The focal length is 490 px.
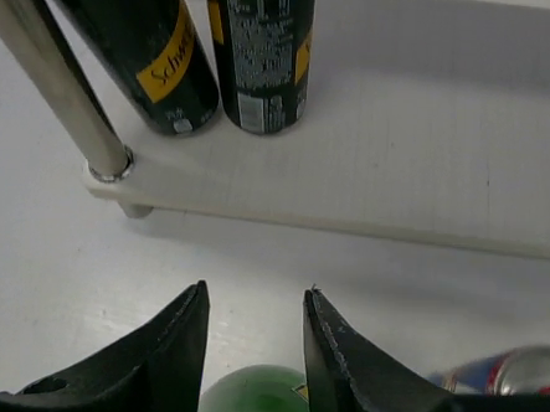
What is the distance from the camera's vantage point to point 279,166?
32.4 cm

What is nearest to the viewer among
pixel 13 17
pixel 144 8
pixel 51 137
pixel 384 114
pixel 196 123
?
pixel 13 17

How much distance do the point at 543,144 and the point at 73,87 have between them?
29.4 centimetres

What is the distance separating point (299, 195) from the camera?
0.316 metres

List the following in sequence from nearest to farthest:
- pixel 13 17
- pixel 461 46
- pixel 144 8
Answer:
pixel 13 17 → pixel 144 8 → pixel 461 46

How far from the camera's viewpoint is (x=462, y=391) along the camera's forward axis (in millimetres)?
234

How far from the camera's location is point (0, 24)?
20.2 cm

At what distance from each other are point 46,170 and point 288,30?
0.249m

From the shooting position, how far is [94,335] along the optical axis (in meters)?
0.343

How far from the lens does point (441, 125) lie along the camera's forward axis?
0.336m

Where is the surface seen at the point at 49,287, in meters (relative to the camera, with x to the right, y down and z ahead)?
(-0.168, 0.061, 0.357)

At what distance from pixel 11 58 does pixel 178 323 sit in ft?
1.401

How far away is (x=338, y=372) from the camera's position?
0.266ft

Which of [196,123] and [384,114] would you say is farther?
[384,114]

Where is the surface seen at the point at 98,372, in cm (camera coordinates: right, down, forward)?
(-3.0, 2.8, 8.0)

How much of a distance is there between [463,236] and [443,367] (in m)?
0.098

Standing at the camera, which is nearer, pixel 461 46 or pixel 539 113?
pixel 539 113

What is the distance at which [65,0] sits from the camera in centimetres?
21.6

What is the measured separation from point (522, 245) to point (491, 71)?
5.20 inches

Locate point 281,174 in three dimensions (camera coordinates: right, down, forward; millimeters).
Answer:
(4, -20, 322)

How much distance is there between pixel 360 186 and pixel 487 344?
0.148 metres

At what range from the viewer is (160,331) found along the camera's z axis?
0.339 ft
